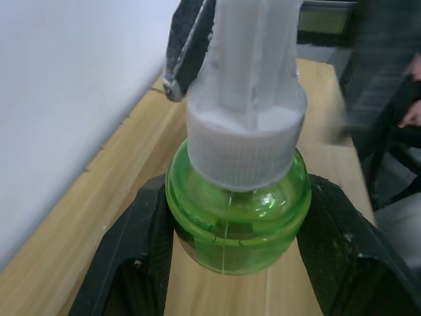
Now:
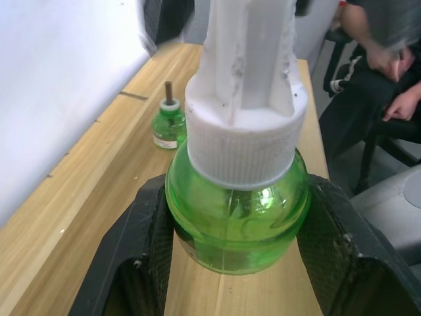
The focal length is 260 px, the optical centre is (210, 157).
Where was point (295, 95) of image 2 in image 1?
moved
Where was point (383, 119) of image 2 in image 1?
[399, 125]
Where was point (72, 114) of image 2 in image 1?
[105, 109]
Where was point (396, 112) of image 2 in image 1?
[413, 119]
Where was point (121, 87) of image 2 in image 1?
[149, 83]
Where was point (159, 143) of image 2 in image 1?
hidden
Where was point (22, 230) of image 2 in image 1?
[64, 224]
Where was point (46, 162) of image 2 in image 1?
[80, 156]
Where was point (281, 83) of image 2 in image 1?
moved
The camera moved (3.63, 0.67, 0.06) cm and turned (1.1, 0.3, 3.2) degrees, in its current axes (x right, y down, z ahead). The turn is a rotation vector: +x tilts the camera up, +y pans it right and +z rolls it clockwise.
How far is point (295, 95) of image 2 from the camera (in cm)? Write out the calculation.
In image 1: it moved, so can't triangulate
Estimated depth ≈ 5.5 cm
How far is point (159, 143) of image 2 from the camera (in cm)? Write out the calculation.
In image 1: hidden, so can't triangulate
Estimated depth ≈ 28.6 cm
